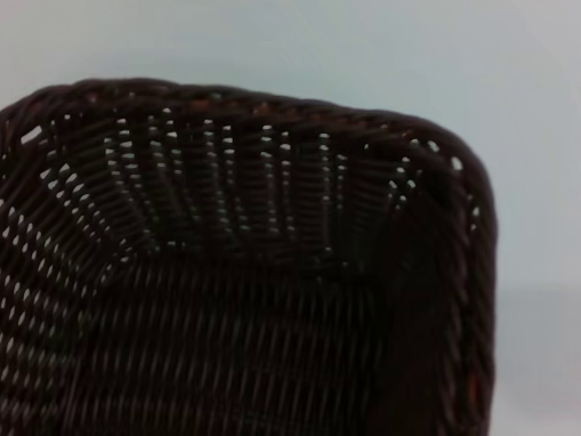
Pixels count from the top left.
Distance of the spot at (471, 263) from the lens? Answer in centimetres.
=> The spot at (471, 263) sits about 22.1 cm away.
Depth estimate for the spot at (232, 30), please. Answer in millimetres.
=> The depth is 408 mm.
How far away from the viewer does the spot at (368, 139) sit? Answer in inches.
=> Roughly 9.8 in from the viewpoint.
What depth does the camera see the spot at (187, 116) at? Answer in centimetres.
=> Its depth is about 26.5 cm.
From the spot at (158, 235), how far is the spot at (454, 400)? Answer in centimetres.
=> 16.6 cm or so.
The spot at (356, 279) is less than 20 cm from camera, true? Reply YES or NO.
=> NO
